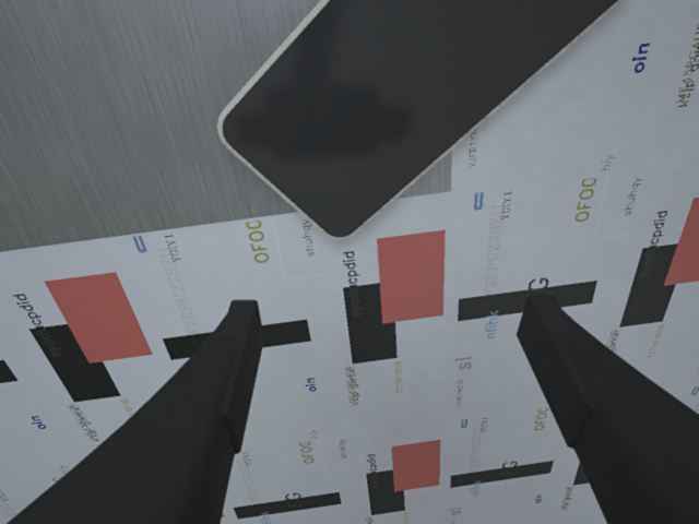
(1) Please tell me the depth of the spot at <244, 217> as seen from the camera. Use centimetres. Tell me briefly.
Solution: Looks like 18.9 centimetres.
(2) Report the depth value at the spot at <594, 260>. Use centimetres. Tell me briefly.
Solution: That's 22.0 centimetres.
(3) distance from the phone seen at <388, 95> to the spot at <594, 260>? Use centimetres. Tell me briefly.
Solution: Around 14.1 centimetres.
(4) Let me know the depth of the phone seen at <388, 95>. Use centimetres. Tell me briefly.
Solution: Roughly 16.1 centimetres.
(5) camera to the spot at <426, 389> distance pls
Use centimetres. Tell me briefly.
Solution: Estimated at 25.6 centimetres.
(6) What's the camera's distance to the spot at <481, 521>? Use centimetres. Tell me briefly.
Solution: 33.9 centimetres or so.
(7) Could you work out the distance between the spot at <426, 389> and the spot at <244, 217>? Use centimetres. Tell me briefly.
Solution: Roughly 15.1 centimetres.
(8) Could you figure out which of the spot at <184, 142> and the spot at <267, 370> is farther away? Tell me briefly.
Solution: The spot at <267, 370> is the farther one.
